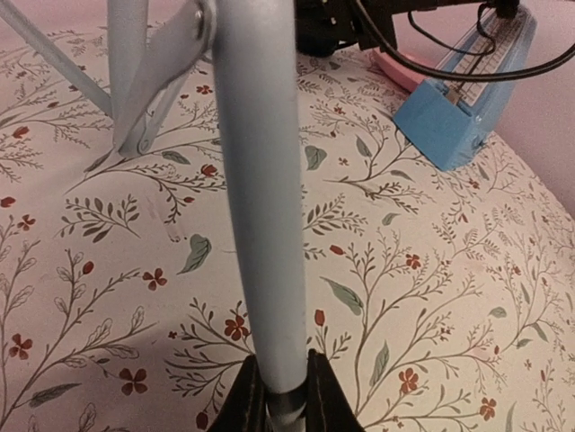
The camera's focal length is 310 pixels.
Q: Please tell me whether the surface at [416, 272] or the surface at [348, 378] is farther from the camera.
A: Between the surface at [416, 272] and the surface at [348, 378], the object deeper in the scene is the surface at [416, 272].
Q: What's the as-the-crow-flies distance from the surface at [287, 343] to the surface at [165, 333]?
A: The surface at [287, 343] and the surface at [165, 333] are 10 centimeters apart.
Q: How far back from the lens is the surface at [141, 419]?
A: From the viewpoint of this photo, the surface at [141, 419] is 10 centimeters away.
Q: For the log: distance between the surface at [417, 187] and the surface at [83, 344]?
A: The straight-line distance between the surface at [417, 187] and the surface at [83, 344] is 28 centimeters.
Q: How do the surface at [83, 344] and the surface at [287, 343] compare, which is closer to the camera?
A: Depth-wise, of the surface at [83, 344] and the surface at [287, 343], the nearer is the surface at [287, 343].
